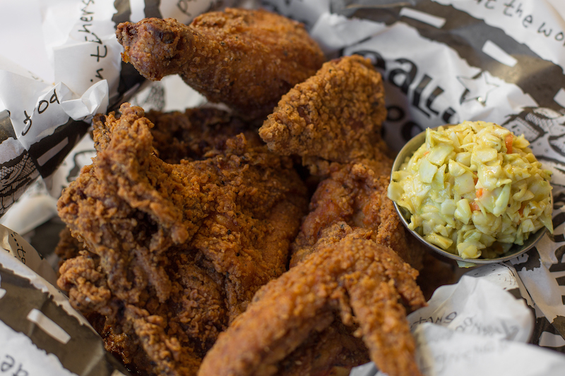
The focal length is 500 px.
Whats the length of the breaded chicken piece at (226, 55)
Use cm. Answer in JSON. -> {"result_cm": 10}
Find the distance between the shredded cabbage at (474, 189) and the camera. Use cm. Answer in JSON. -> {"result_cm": 22}
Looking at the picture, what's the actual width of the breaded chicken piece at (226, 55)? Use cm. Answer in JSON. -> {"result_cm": 5}
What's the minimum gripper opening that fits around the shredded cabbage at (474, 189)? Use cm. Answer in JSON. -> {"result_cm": 7}
